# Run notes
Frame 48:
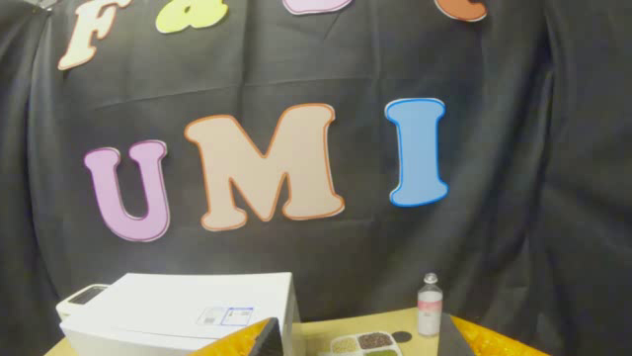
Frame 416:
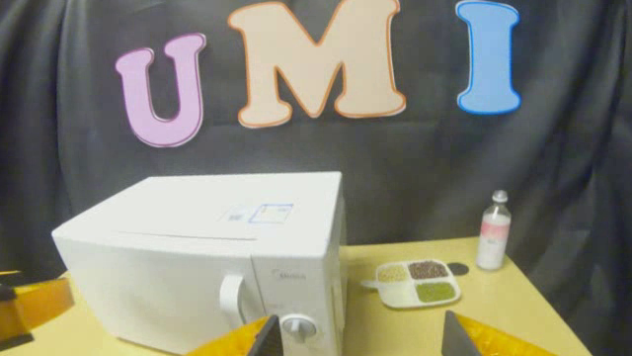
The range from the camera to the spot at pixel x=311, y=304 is 31.7cm.
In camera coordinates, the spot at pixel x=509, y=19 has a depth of 52.1cm.
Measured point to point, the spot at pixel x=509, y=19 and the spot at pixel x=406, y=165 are 46.7cm apart.
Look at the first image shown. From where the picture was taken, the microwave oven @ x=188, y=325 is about 43.0cm away.
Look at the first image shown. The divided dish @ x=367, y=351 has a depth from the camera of 62.2cm.
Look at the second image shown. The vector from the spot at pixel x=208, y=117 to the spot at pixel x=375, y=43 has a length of 40.5cm.
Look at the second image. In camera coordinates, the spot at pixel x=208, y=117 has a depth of 67.9cm.
